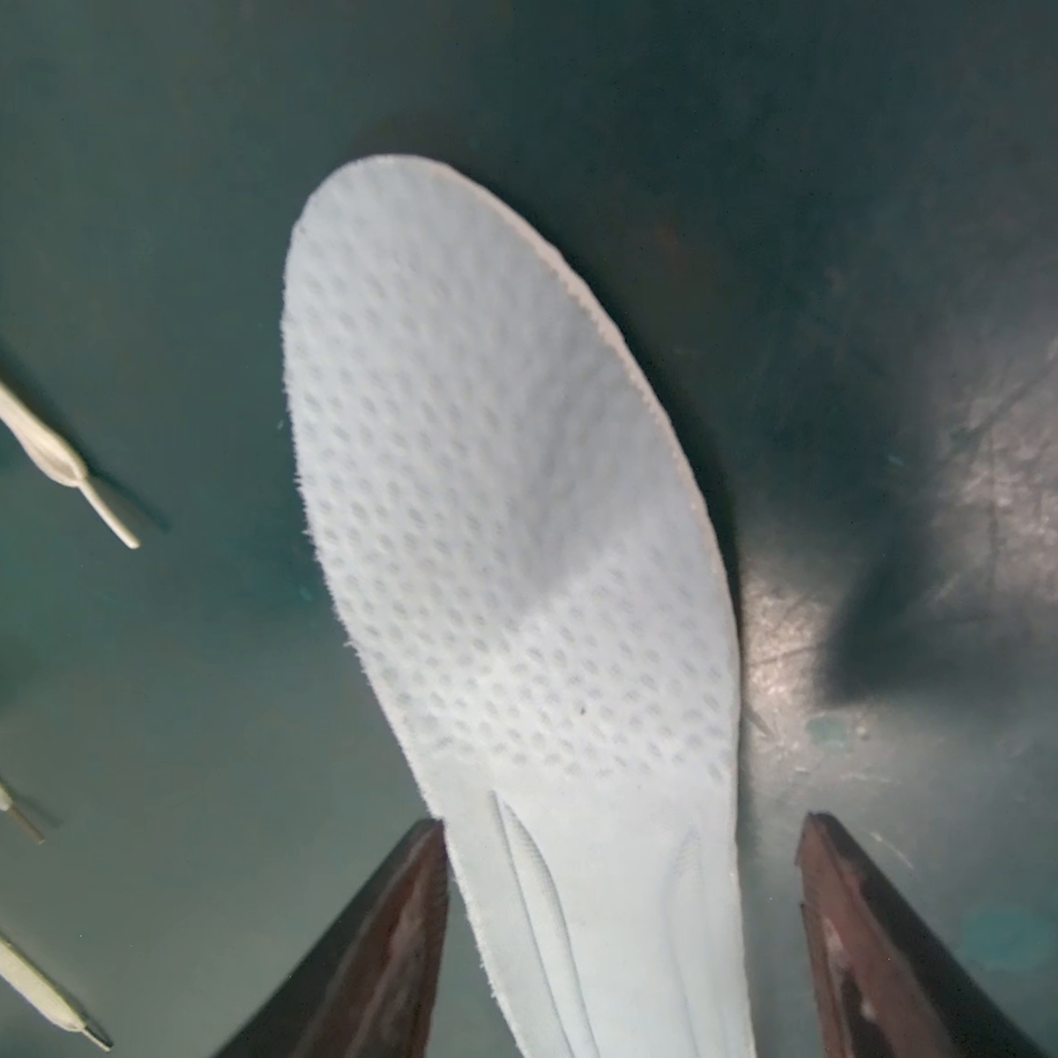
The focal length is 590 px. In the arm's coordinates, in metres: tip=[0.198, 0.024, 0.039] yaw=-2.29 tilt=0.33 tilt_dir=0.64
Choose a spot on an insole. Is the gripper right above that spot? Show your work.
Insole: at (517, 545)
Spot straight below the gripper: (649, 743)
Offset right in the picture: about -0.027 m
Offset up in the picture: about 0.036 m
Picture right, in the arm's axes = (cos(yaw), sin(yaw)) = (cos(-2.29), sin(-2.29)) = (-0.659, -0.752)
Picture up, in the arm's axes = (-sin(yaw), cos(yaw)) = (0.752, -0.659)
Move = offset right * picture right + offset up * picture up = -0.027 * (-0.659, -0.752) + 0.036 * (0.752, -0.659) = (0.045, -0.003) m
New position = tip + move = (0.198, 0.024) + (0.045, -0.003) = (0.243, 0.021) m
Length of the move = sqrt(0.045^2 + (-0.003)^2) = 0.045 m
Lined up (within 0.02 m)? 0.045 >= 0.02, so no
